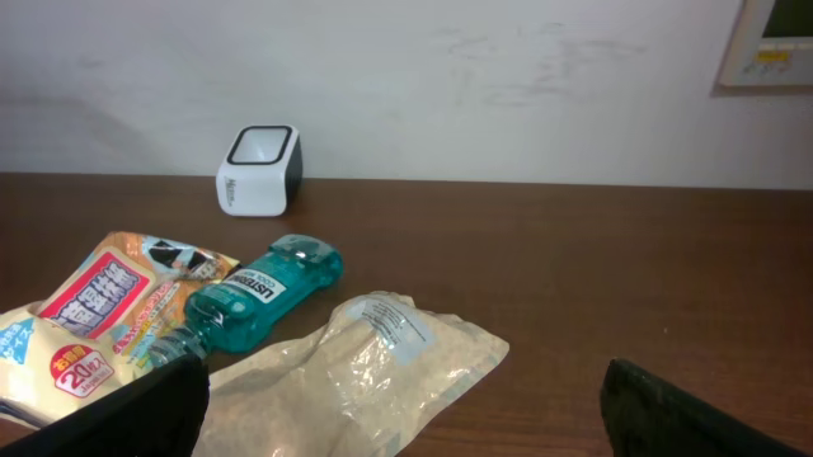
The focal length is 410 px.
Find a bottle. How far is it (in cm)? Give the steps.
Position in the image: (233, 310)
Edges: (152, 364), (335, 250)
Span in the image = sqrt((335 - 152)^2 + (364 - 250)^2) = 216 px
Physical span: about 17.3 cm
Distance = focal length * physical span / span in the image = 410 * 17.3 / 216 = 32.8 cm
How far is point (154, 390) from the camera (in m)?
0.075
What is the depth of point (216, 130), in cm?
62.9
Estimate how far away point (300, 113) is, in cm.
60.0
